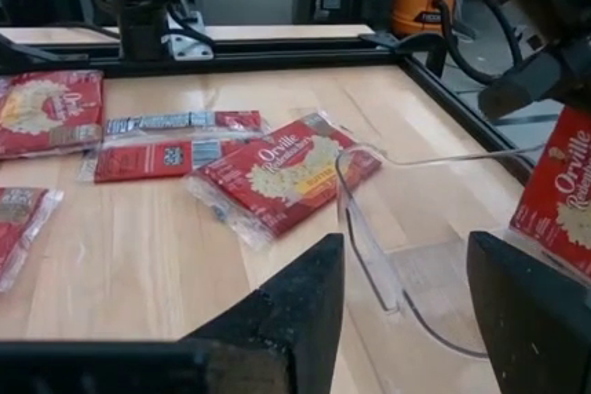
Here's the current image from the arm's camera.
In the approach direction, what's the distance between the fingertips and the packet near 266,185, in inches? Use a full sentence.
The gripper's remaining advance to be level with the packet near 266,185 is 10.8 in.
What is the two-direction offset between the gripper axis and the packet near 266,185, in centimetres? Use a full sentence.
Aligning the claw with the packet near 266,185 in the tool frame takes 9.5 cm left and 9.4 cm down.
